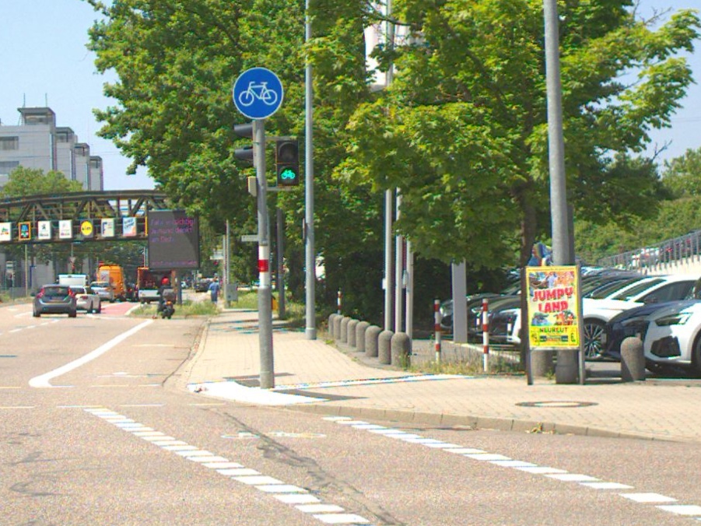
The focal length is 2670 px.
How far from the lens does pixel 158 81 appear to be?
6258cm

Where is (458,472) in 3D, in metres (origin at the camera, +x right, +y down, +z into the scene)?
(0.73, 1.41, 18.09)

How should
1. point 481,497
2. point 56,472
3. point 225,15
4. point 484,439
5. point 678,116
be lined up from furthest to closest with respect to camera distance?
point 225,15 → point 678,116 → point 484,439 → point 56,472 → point 481,497

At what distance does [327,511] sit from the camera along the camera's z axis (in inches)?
599

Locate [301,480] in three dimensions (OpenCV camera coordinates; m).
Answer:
(-0.32, 1.41, 17.45)

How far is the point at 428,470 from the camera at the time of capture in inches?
721

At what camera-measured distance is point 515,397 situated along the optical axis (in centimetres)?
2613

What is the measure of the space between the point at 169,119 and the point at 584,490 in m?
49.7

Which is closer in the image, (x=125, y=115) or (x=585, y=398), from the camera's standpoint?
(x=585, y=398)

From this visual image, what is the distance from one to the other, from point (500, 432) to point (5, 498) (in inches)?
297

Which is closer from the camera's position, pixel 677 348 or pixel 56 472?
pixel 56 472

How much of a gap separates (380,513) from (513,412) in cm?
884

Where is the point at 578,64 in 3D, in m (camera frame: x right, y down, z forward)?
(2.43, -2.11, 28.63)

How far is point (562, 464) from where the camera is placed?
18.8 metres

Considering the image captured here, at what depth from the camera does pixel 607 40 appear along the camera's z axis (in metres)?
32.2

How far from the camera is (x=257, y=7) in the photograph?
64.0m

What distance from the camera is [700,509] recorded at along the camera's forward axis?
50.4 feet

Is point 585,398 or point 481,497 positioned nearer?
point 481,497

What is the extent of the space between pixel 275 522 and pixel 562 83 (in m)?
18.6

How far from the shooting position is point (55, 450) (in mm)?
20741

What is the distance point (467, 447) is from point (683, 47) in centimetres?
1155

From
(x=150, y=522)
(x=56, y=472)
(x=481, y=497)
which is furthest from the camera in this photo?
(x=56, y=472)

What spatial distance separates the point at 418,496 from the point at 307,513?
4.05 ft
